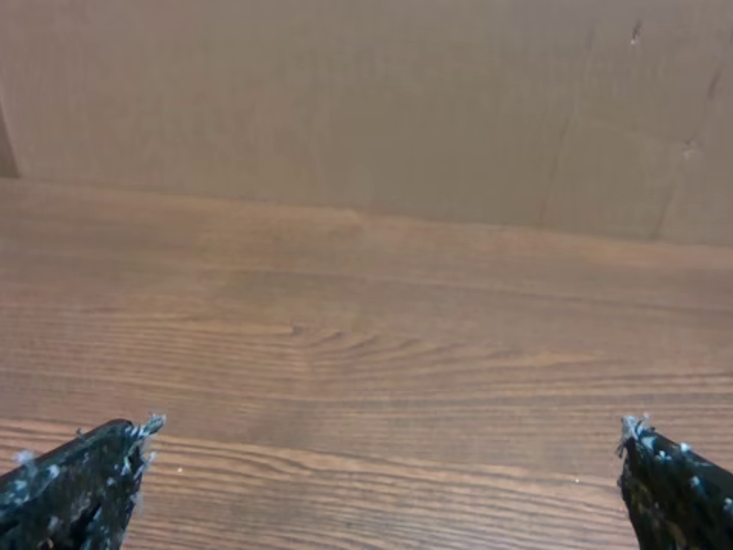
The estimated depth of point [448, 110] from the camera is 22 inches.
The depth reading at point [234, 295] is 17 inches.
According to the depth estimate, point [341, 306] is 17 inches from the camera.
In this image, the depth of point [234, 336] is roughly 15 inches.
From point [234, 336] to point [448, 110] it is 13 inches.
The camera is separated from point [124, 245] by 20 inches.
